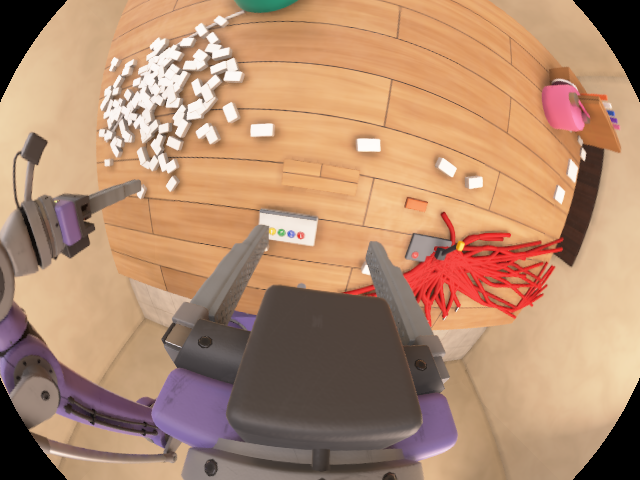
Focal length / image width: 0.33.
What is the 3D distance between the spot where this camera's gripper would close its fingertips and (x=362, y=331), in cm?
13.1

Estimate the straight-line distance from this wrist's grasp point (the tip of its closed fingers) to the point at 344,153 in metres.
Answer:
0.329

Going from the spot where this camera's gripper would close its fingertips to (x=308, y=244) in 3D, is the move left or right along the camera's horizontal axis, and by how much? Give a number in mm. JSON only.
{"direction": "left", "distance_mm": 27}

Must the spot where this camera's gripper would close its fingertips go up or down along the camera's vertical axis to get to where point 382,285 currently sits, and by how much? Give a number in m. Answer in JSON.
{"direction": "down", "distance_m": 0.026}

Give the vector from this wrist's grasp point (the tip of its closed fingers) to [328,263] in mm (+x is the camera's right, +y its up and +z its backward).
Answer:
(23, -60, -380)

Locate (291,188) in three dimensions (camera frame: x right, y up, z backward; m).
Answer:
(-0.065, 0.118, -0.467)

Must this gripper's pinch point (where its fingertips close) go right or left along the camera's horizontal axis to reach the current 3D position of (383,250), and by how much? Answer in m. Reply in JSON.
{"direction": "right", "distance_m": 0.049}

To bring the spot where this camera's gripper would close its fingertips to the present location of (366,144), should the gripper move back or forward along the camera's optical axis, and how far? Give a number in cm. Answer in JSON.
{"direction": "forward", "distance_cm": 23.2}

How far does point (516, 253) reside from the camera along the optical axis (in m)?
0.510

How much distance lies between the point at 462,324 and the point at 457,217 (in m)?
0.486

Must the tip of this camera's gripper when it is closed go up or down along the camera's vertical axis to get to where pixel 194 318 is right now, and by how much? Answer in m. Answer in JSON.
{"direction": "down", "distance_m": 0.028}

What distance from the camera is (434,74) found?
33.2 centimetres

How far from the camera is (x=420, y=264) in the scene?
1.746 ft

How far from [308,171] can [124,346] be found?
2701 millimetres

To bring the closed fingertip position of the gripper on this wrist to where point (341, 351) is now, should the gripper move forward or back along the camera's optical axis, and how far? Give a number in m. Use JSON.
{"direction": "back", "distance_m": 0.134}

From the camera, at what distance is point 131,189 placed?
19.8cm

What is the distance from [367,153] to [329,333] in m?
0.455

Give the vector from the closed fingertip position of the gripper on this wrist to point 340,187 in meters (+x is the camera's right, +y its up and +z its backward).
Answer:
(0.047, 0.119, -0.289)

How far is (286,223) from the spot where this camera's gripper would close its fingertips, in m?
0.332

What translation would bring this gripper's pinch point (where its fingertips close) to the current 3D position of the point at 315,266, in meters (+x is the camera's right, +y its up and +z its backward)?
(-0.011, -0.068, -0.385)
